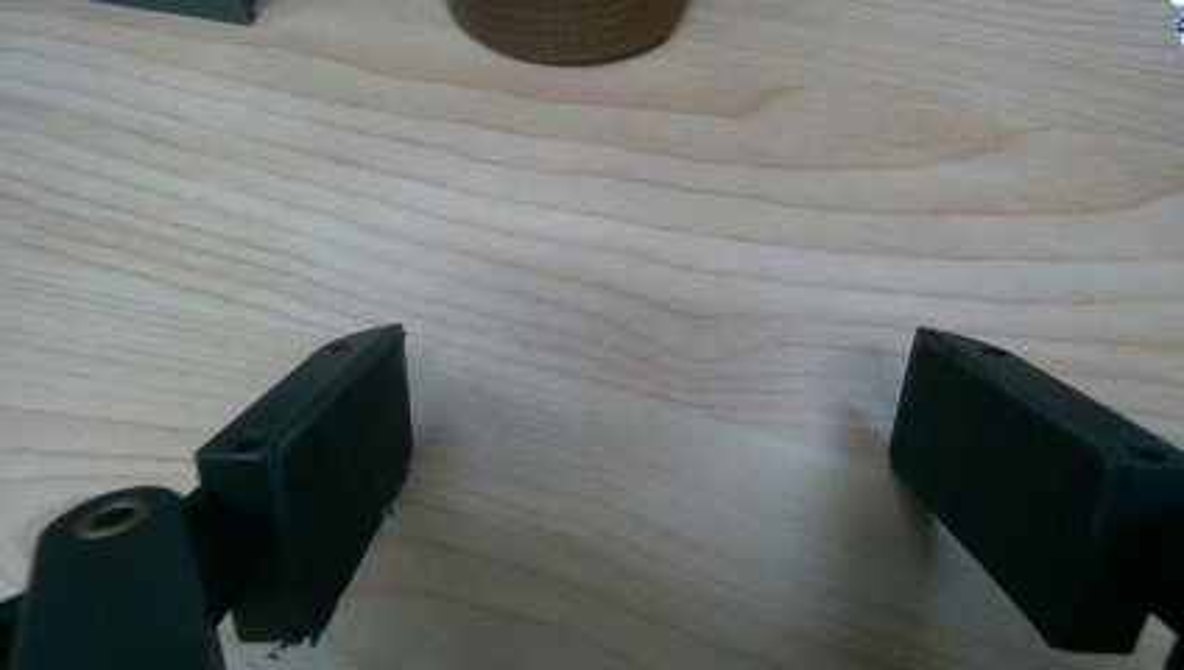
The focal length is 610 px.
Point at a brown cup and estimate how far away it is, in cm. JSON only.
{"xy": [545, 32], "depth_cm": 13.7}
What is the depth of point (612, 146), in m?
0.133
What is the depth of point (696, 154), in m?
0.132
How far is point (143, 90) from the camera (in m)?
0.143
